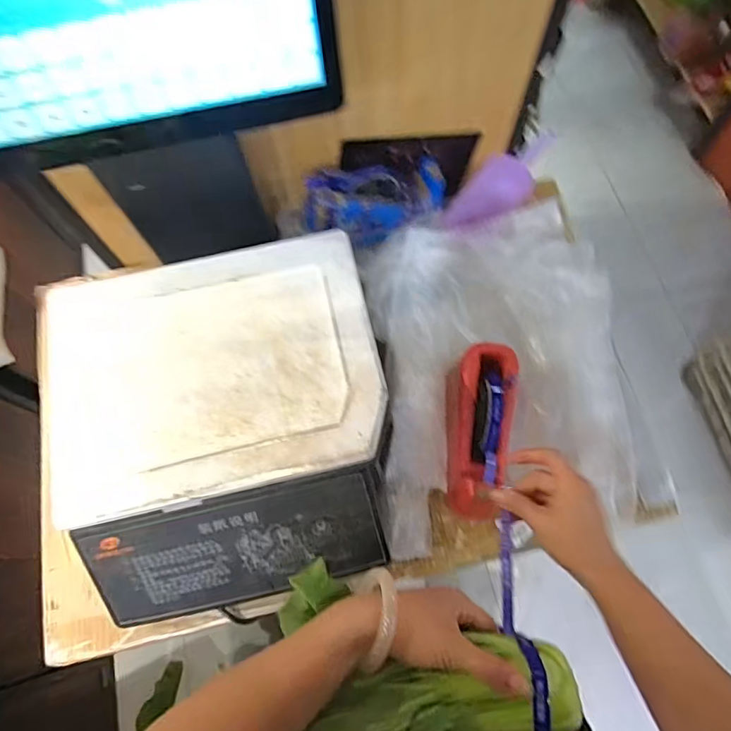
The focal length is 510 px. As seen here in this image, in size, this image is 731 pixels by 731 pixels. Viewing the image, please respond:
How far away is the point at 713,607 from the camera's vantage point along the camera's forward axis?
1.464 meters

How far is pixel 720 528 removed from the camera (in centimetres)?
143.9

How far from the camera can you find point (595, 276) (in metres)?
0.745

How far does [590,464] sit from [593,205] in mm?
1385

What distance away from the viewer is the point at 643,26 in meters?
1.932

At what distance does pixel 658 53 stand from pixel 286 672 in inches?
93.79

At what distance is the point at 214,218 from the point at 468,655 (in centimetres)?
53.5

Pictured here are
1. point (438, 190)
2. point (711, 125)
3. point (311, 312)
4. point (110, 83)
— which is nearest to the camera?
point (110, 83)

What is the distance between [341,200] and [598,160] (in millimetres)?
1598

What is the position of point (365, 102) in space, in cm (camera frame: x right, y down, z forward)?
(0.0, -31.0, 60.4)

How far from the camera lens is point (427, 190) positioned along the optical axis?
736mm

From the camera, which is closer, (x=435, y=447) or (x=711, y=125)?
(x=435, y=447)

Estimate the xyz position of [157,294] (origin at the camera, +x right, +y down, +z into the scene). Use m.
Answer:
(-0.242, -0.083, 0.597)

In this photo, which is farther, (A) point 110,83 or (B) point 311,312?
(B) point 311,312

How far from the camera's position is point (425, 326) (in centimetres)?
74.2

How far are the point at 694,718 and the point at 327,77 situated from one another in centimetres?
55.2

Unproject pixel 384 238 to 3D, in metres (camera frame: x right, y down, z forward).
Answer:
(0.027, -0.182, 0.734)

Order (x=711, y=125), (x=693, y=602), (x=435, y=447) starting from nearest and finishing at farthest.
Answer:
1. (x=435, y=447)
2. (x=693, y=602)
3. (x=711, y=125)

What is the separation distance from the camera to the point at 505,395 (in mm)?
626

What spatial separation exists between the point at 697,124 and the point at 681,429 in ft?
3.642

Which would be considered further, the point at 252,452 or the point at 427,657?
the point at 252,452

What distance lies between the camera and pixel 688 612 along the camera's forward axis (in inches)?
58.78

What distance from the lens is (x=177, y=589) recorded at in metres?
0.582
